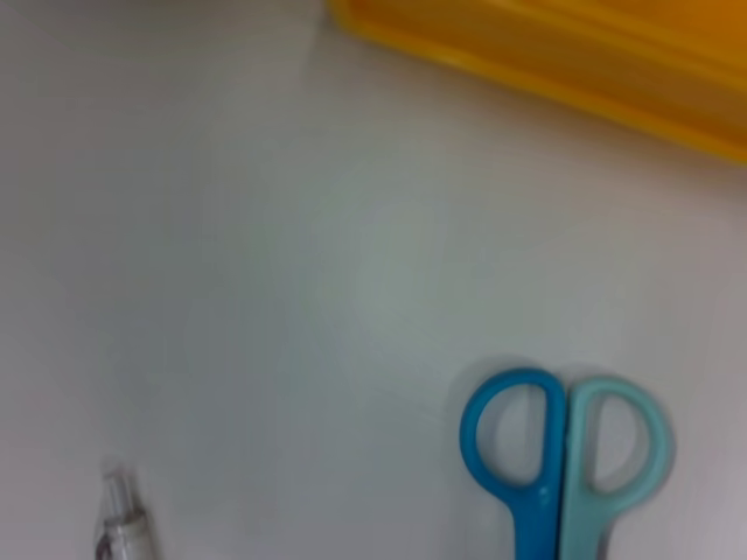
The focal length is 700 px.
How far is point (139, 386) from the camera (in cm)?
19.5
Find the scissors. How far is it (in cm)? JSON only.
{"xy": [558, 501], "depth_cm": 18.5}
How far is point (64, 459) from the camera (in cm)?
19.5
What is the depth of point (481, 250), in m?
0.192
